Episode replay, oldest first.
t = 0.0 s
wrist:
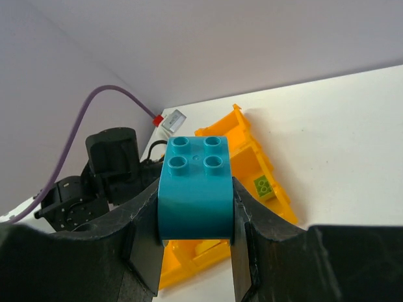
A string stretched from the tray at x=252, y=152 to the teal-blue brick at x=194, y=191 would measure 17.4 inches.
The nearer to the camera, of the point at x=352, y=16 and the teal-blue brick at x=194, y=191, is the teal-blue brick at x=194, y=191.
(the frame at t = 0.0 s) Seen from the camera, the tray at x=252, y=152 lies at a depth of 21.4 inches.
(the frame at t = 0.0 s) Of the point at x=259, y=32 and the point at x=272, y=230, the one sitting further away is the point at x=259, y=32.
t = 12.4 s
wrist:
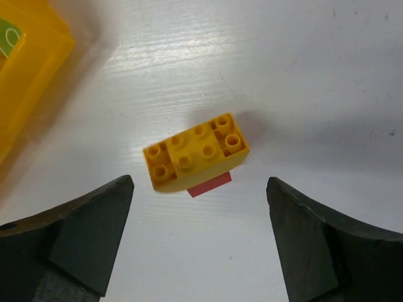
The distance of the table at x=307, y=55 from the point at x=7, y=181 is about 12.9 inches.
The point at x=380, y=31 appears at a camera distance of 5.7 inches.
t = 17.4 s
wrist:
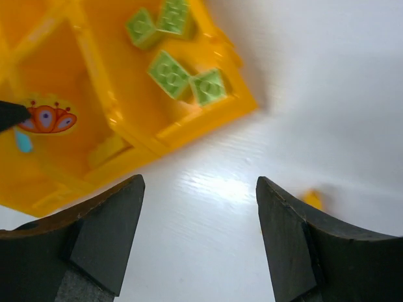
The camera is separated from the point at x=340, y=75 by 8.9 inches.
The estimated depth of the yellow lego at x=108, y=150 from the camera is 12.1 inches.
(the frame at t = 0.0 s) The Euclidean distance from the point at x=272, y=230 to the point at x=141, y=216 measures 1.8 inches.
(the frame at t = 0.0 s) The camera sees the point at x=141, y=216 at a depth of 3.6 inches.
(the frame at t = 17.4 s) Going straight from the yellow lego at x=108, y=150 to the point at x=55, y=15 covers 5.9 inches.
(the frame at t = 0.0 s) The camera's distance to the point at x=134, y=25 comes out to 26.1 inches.
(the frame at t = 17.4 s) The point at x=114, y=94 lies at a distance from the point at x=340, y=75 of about 8.2 inches.
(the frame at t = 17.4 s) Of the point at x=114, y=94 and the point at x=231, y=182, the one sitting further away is the point at x=231, y=182.
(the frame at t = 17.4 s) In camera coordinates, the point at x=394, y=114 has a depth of 8.3 inches.
